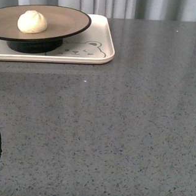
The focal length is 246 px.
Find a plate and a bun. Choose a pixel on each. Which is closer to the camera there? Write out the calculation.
Plate: at (69, 23), depth ≈ 51.9 cm
Bun: at (32, 21), depth ≈ 46.5 cm
Depths: 46.5 < 51.9
Closer: bun
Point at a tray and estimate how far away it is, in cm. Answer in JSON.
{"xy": [87, 52], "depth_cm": 46.7}
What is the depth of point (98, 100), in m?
0.337
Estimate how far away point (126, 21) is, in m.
0.663
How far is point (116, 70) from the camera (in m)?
0.413
